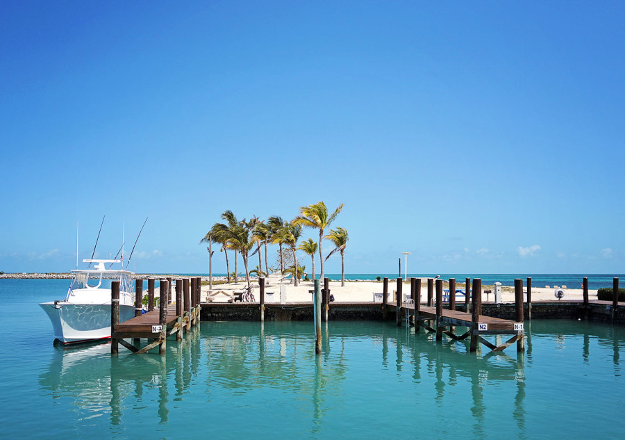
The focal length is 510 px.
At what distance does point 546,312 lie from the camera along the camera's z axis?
3322 cm

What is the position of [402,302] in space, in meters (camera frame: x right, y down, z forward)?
(5.40, 4.96, 30.39)

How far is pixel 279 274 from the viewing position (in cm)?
6775

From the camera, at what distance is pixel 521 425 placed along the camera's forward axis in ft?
40.4

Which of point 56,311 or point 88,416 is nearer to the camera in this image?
point 88,416

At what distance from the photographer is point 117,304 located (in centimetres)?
1922

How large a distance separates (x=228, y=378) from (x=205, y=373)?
3.76 feet

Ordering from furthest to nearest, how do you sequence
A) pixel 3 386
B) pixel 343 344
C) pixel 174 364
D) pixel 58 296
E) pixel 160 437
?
pixel 58 296 → pixel 343 344 → pixel 174 364 → pixel 3 386 → pixel 160 437

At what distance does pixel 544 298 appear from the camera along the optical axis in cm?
4006

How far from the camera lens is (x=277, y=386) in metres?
15.9

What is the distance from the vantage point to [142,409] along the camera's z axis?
44.2 ft

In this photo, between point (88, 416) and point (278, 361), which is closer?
point (88, 416)

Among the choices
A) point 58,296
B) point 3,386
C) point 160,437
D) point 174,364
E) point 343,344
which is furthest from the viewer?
point 58,296

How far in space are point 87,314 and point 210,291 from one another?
16.5 meters

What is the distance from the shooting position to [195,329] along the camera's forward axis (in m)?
28.8

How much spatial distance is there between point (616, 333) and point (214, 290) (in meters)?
28.7

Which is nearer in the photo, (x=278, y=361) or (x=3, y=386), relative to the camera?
(x=3, y=386)

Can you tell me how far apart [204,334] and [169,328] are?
1.84m

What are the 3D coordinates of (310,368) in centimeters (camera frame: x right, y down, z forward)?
(-6, 543, 1850)

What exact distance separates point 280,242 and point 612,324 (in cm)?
3212

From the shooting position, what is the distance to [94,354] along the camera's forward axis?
2086 cm

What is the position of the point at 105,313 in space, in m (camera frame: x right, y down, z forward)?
(-9.37, 4.25, 22.95)

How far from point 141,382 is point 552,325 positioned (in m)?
24.8
